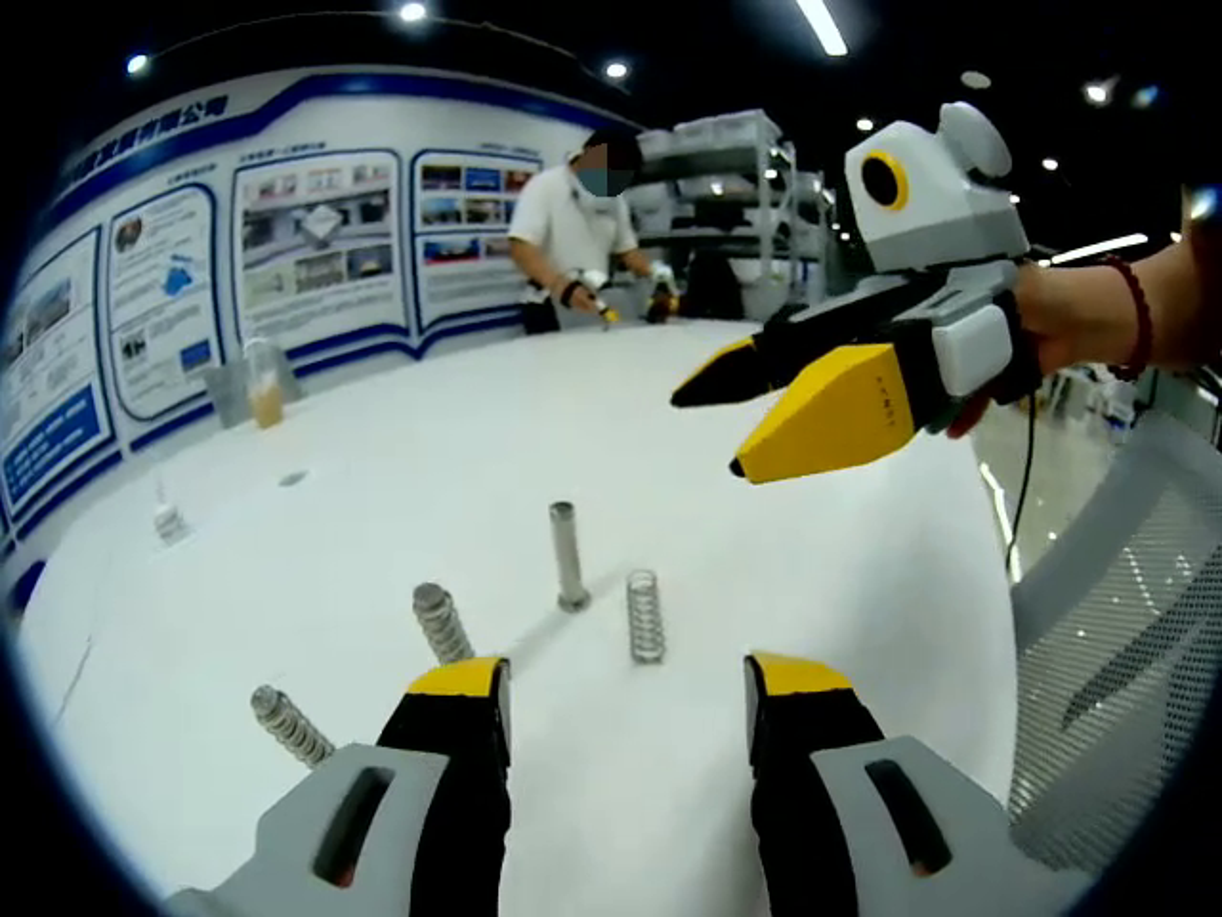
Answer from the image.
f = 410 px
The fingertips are 47 mm off the work surface.
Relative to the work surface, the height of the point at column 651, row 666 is 0 mm.
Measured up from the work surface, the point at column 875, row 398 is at 125 mm.
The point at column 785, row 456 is 109 mm above the work surface.
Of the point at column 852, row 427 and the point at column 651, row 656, the point at column 651, row 656 is lower.
